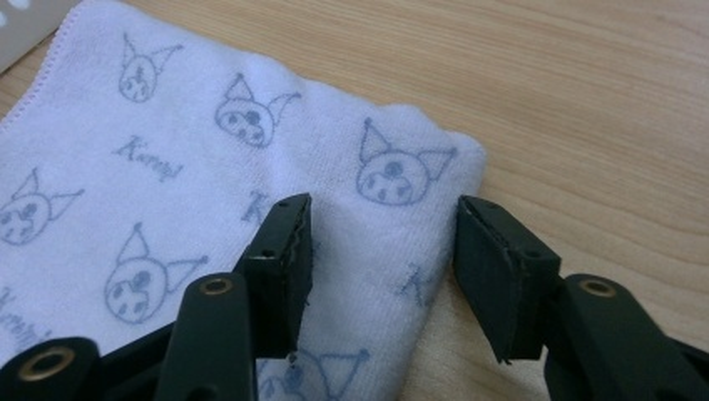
Q: How far is the surface at (32, 87) from me, looking through this camera? Tell me briefly.
A: Roughly 13.8 cm.
Q: How far is the surface at (652, 62) from me, looking through this camera? Tell me briefly.
A: Roughly 14.2 cm.
Q: How far is the surface at (634, 236) from me, looking through this camera? Tell me briefly.
A: Roughly 11.2 cm.
Q: How far is the surface at (455, 119) from me, looking through this camera? Tell me briefly.
A: Roughly 14.1 cm.
